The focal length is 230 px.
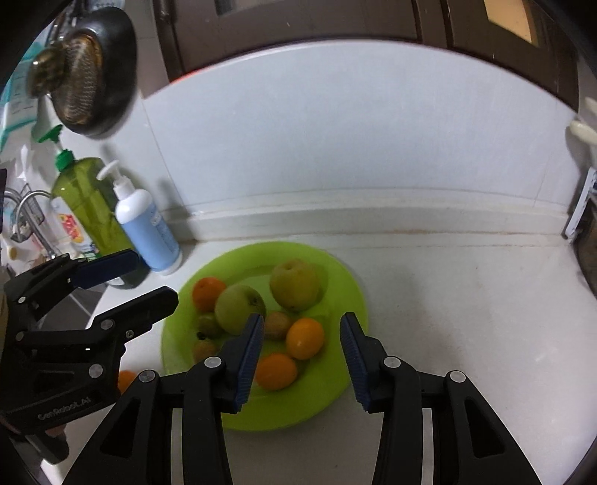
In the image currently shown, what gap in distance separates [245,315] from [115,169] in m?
0.247

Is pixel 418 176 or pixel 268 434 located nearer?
pixel 268 434

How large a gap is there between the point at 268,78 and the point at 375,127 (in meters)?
0.131

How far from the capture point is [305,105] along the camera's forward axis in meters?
0.213

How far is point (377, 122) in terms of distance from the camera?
216 mm

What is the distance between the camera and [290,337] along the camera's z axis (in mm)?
188

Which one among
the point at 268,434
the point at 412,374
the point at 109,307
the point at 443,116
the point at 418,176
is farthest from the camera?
the point at 109,307

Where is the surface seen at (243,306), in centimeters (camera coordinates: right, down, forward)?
(-5.2, 4.5, 19.8)

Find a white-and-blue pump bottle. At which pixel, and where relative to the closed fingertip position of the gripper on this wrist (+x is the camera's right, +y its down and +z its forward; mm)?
(149, 231), offset (-205, -69, 129)

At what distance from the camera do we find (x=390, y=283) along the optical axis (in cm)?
24.6

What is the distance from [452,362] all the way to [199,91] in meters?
0.399

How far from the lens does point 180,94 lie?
0.201m

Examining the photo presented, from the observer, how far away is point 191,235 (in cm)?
35.2

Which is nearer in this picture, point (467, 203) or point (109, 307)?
point (467, 203)

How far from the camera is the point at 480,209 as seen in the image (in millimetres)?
250

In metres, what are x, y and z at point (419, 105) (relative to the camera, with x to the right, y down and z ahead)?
(0.131, -0.168, 0.190)

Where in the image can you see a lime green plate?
(351, 299)

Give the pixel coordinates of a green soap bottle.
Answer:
(86, 202)

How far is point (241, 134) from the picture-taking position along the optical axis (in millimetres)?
243

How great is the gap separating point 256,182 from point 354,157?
0.427 ft
